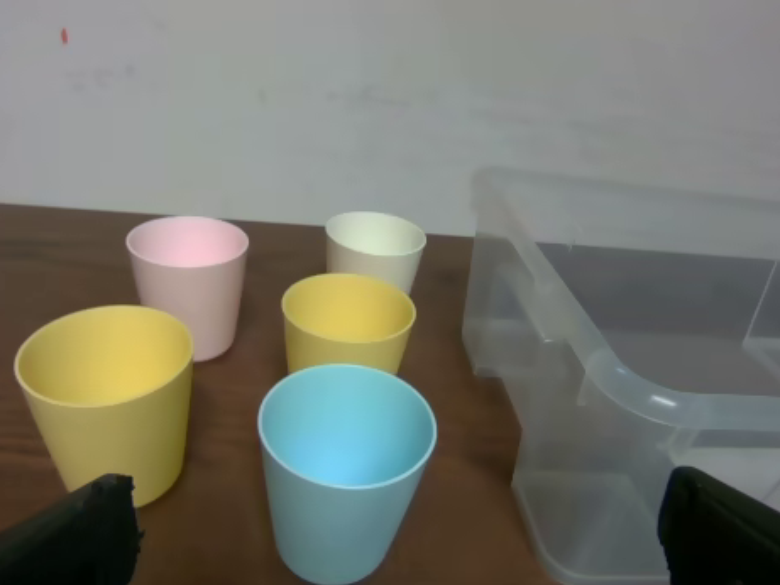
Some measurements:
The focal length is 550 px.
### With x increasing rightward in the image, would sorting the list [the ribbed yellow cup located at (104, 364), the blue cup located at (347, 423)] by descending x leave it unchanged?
no

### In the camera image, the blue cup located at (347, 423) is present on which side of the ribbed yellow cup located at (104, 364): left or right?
right

